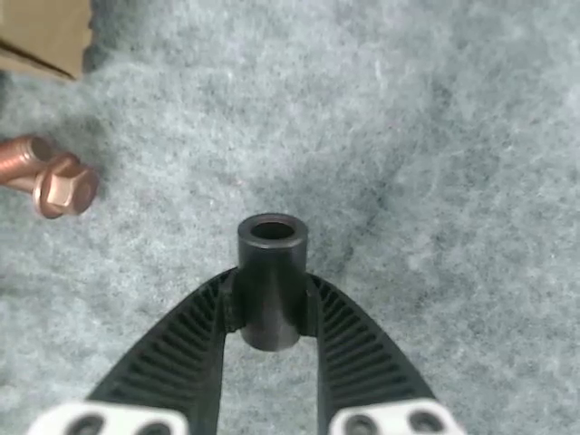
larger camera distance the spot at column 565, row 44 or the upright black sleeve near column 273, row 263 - The spot at column 565, row 44
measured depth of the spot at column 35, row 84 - 12.8 centimeters
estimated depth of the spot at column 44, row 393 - 13.8 centimeters
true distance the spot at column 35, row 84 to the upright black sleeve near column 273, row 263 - 9.5 centimeters
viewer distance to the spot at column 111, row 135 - 13.0 centimeters
